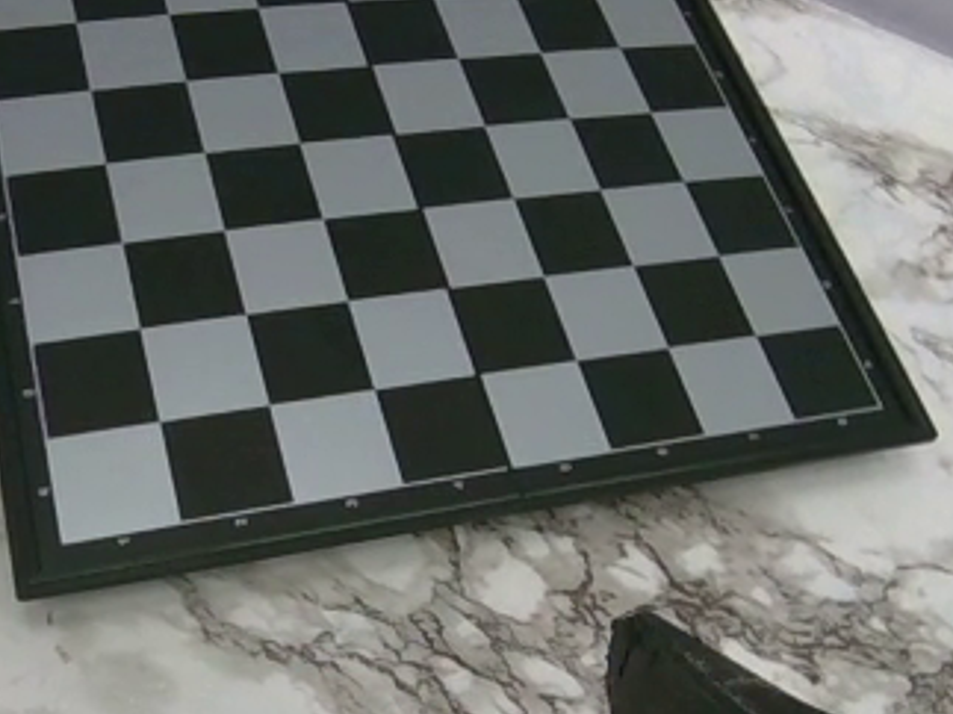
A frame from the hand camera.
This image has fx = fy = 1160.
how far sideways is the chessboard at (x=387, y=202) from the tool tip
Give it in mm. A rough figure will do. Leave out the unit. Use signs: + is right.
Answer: 29
